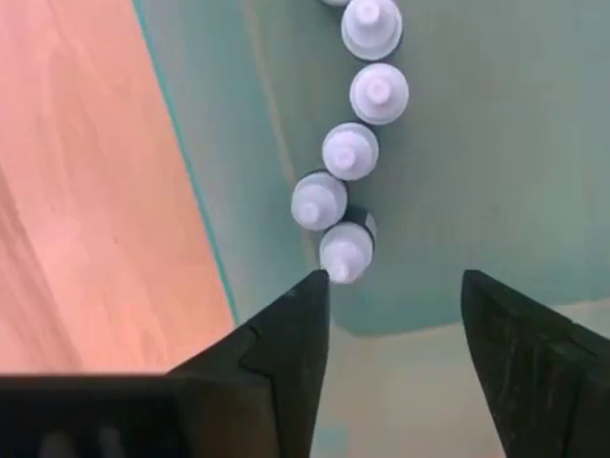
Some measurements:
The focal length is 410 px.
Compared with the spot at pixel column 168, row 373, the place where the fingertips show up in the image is higher.
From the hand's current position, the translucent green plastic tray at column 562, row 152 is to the right.
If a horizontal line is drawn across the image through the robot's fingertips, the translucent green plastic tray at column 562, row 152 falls above it.
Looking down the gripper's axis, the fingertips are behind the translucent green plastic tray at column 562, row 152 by 5.9 centimetres.
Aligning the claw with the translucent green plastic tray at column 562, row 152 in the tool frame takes 6.7 centimetres right and 2.9 centimetres up.
